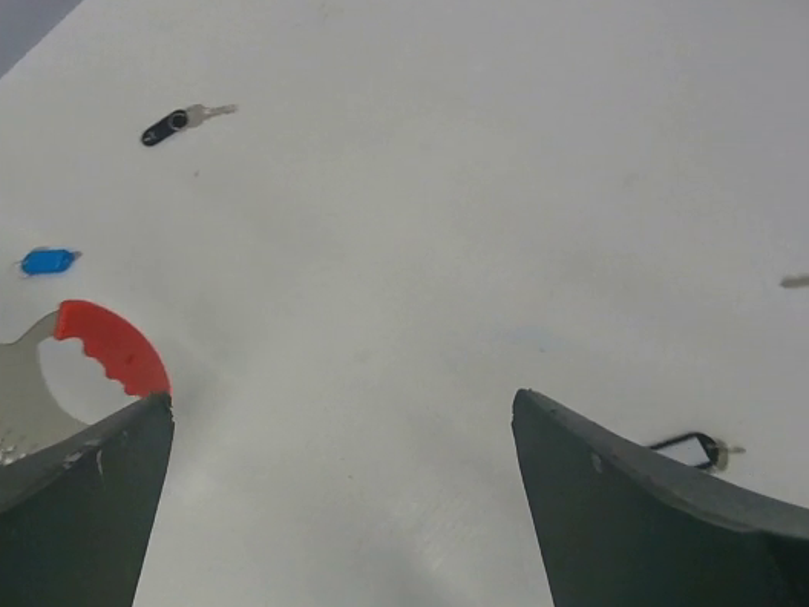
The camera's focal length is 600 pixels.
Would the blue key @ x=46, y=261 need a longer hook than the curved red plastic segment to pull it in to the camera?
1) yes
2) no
1)
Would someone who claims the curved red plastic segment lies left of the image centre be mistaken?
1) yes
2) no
2)
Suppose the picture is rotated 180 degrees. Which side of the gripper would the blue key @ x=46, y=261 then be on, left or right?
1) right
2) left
1)
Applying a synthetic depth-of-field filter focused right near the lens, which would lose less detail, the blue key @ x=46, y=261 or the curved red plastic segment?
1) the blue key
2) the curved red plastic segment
2)
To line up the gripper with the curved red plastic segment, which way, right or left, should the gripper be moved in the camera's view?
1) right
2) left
2)
